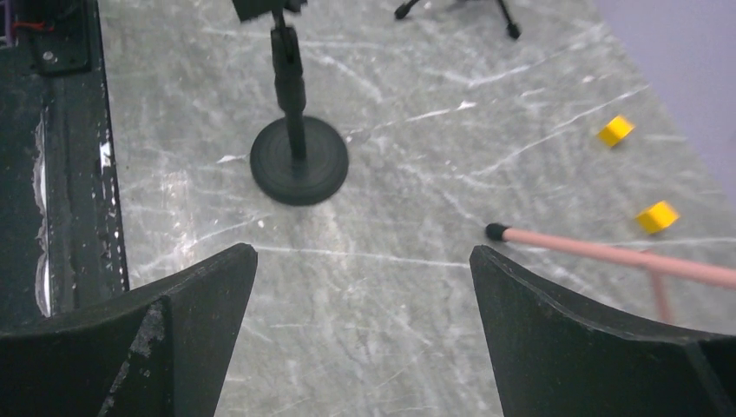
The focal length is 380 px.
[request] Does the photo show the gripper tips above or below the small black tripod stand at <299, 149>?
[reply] below
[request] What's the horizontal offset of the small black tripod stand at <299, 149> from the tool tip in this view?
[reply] 74 mm to the left
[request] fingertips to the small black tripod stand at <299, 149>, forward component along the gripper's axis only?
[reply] 218 mm
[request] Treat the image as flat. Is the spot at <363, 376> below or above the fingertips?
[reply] below
